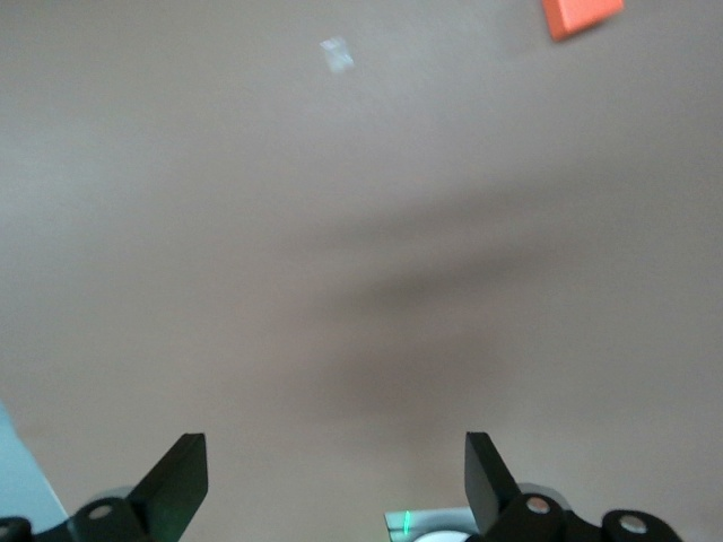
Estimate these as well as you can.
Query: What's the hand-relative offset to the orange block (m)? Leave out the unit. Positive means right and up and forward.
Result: 0.196, 0.273, 0.253
